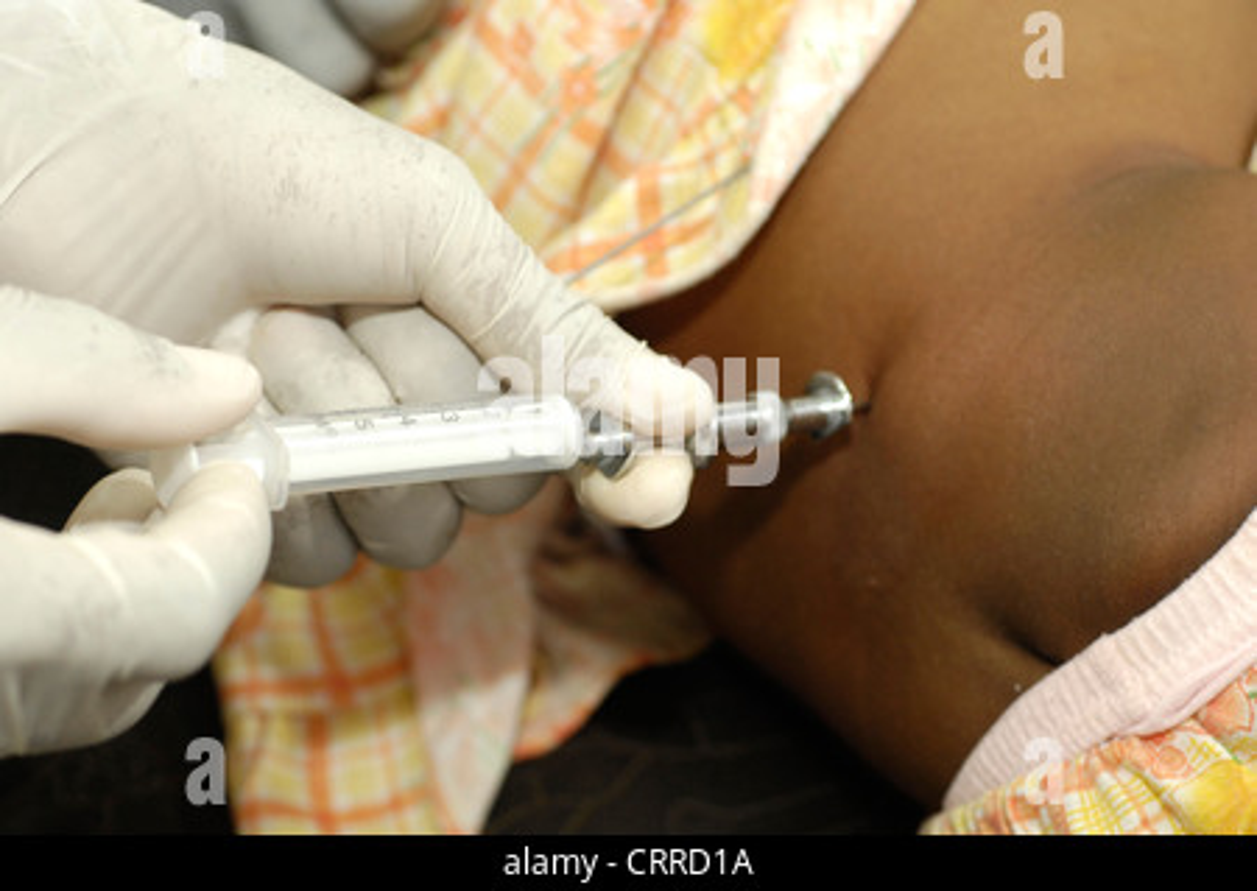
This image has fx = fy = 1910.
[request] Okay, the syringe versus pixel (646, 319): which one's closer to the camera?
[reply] The syringe
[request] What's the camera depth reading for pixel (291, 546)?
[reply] ~43.6 cm
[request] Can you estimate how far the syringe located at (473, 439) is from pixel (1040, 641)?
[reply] ~12.9 cm
